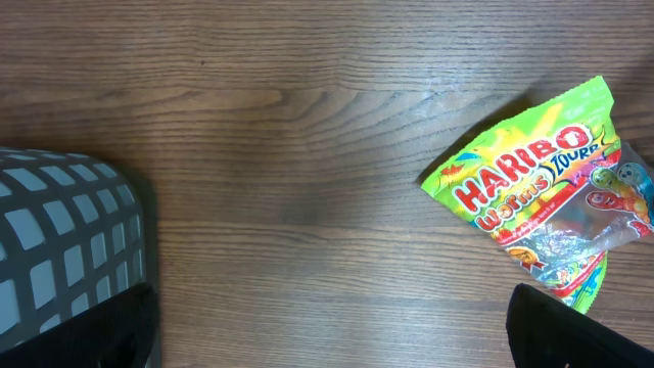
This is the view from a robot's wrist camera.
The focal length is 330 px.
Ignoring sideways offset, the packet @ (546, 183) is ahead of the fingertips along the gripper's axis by 16.6 cm.
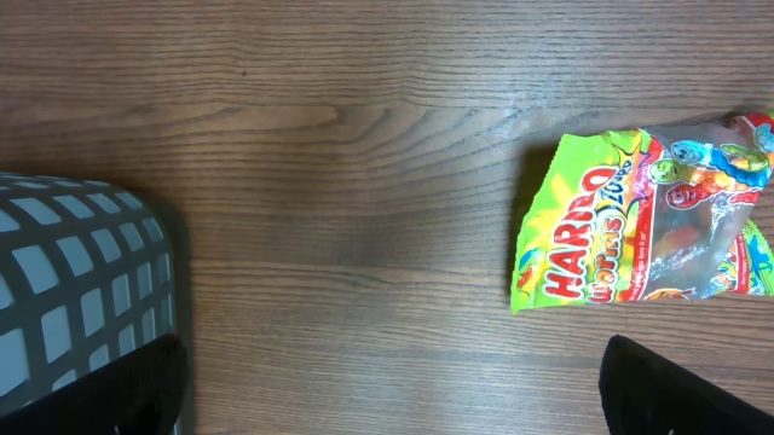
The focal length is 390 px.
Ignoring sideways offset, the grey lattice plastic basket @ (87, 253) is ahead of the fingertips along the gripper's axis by 10.4 cm.
